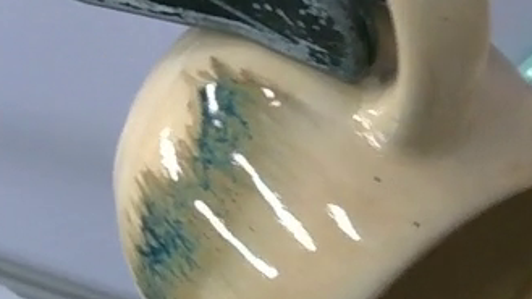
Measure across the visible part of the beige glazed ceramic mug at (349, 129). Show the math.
Actual span ~ 8.5 cm
Edges: (122, 235), (503, 58)
Span in pixels = sqrt((503 - 122)**2 + (235 - 58)**2) = 420 px
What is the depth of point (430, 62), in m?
0.11
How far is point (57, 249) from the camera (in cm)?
69.5
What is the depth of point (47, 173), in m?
0.63
